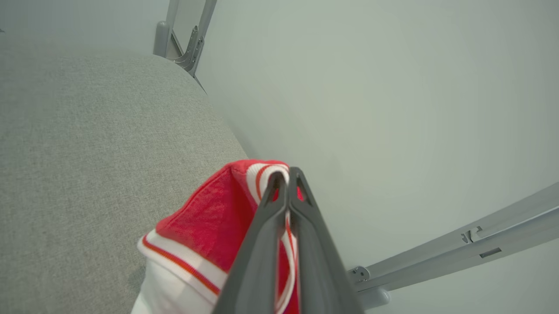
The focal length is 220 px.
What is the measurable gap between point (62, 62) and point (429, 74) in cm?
58.1

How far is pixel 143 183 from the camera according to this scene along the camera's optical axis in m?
0.237

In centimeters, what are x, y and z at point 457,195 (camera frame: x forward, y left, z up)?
(38.1, -32.3, -7.3)

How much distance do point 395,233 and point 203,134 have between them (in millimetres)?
441

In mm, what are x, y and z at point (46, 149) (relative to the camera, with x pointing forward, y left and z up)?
(207, 235, 6)

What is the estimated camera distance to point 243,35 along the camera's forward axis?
2.143 ft

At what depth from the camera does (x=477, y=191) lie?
1.185ft

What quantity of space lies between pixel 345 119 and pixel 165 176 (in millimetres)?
388

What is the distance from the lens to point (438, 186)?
398 millimetres

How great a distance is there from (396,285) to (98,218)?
57.9 centimetres

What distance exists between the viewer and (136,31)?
70.7 centimetres

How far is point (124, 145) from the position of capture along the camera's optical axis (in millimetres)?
254

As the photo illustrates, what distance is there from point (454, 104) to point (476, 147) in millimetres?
82

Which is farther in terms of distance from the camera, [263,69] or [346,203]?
[263,69]

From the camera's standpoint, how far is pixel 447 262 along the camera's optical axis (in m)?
0.412

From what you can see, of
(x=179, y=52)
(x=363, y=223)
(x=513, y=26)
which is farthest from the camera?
(x=179, y=52)

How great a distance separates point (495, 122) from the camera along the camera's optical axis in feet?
1.088

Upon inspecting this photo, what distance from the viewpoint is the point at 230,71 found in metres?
0.716

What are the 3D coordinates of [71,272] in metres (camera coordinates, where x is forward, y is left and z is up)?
(0.161, 0.164, -0.093)

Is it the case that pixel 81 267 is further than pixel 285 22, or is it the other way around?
pixel 285 22

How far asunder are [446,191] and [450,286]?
0.653 feet

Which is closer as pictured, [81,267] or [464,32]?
[81,267]

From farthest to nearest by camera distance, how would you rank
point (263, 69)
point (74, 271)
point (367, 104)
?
point (263, 69) > point (367, 104) > point (74, 271)
